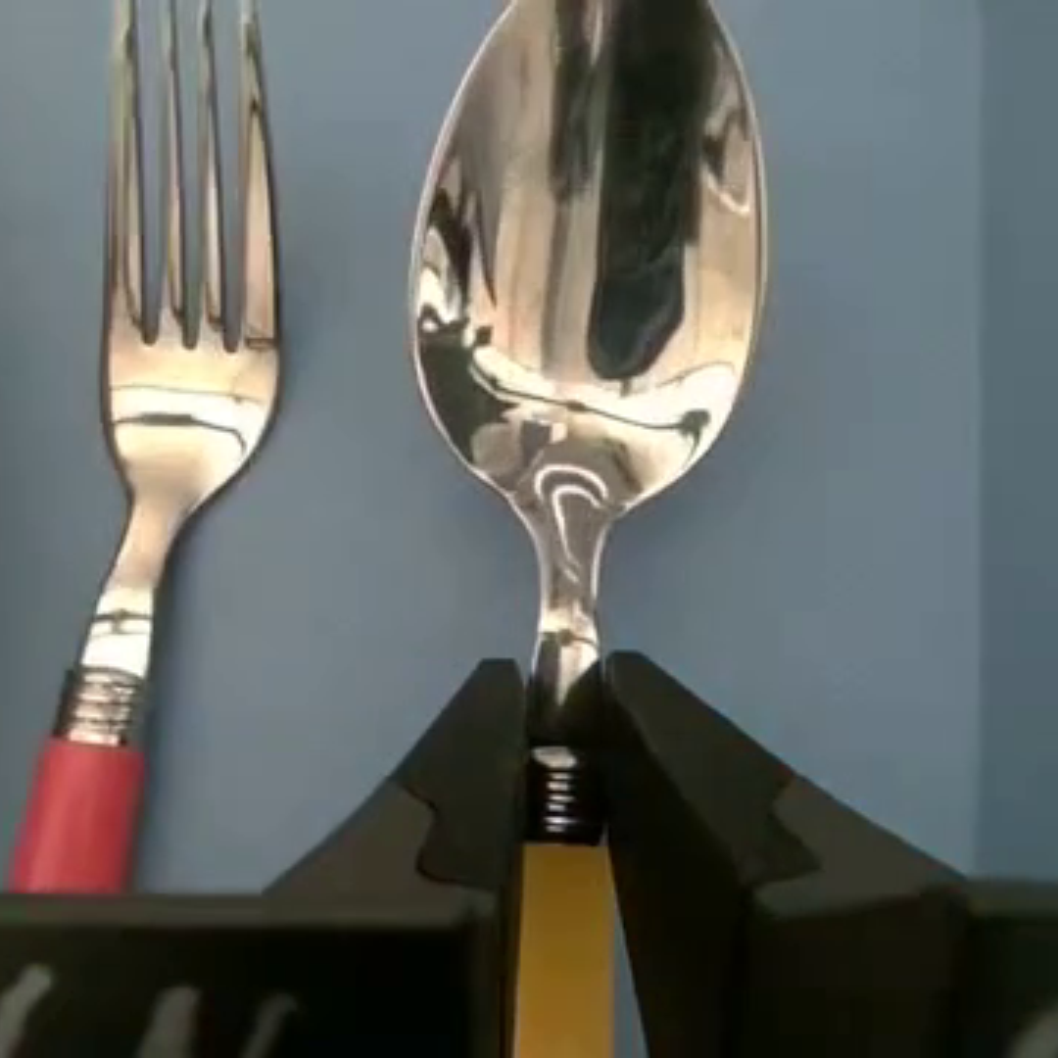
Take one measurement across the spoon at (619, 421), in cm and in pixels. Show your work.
Actual size ≈ 3.2 cm
Opposite edges: (436, 421), (727, 421)
Size in the image = 727 - 436 = 291 px
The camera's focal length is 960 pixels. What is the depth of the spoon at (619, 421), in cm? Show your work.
Depth = focal length · actual size / size in the image = 960 · 3.2 / 291 = 10.6 cm
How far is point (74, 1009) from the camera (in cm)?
3.6
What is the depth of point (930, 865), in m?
0.062
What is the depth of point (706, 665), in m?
0.118
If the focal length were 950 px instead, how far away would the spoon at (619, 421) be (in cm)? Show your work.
Depth = focal length · actual size / size in the image = 950 · 3.2 / 291 = 10.4 cm
